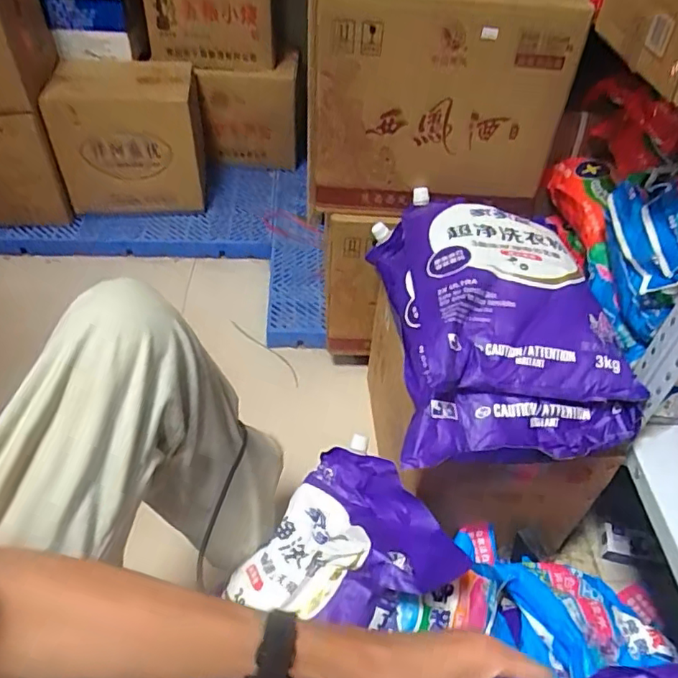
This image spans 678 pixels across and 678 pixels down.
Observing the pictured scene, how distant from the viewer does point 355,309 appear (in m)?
1.087

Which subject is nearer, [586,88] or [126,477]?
[126,477]

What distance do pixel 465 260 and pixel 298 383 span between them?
0.559 meters

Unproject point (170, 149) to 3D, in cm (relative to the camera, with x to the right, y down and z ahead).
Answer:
(-39.3, -44.1, 135.8)

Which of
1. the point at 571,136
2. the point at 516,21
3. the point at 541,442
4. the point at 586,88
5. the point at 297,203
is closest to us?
the point at 541,442

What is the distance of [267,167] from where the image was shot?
1.640 m

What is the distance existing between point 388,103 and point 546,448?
53.1 cm

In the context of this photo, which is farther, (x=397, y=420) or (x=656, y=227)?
(x=397, y=420)

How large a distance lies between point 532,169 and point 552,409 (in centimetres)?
43.7

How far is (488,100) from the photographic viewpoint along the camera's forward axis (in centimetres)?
80.4

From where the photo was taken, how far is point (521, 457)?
67.5cm

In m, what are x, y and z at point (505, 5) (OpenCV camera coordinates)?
(0.222, -0.440, 0.763)

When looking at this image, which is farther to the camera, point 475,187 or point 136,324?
point 475,187

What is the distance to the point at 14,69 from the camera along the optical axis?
121.2 cm

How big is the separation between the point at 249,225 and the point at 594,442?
1092mm

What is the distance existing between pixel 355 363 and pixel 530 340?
538 mm

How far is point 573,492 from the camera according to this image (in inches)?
29.67

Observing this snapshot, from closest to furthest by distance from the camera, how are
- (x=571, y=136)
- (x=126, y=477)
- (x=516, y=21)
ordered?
(x=126, y=477) < (x=516, y=21) < (x=571, y=136)

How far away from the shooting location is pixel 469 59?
77.7 centimetres

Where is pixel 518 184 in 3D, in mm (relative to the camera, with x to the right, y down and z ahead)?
(299, -254, 933)

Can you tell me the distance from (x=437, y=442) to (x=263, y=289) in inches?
31.32

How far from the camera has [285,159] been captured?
162.9cm

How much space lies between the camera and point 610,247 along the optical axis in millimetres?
784
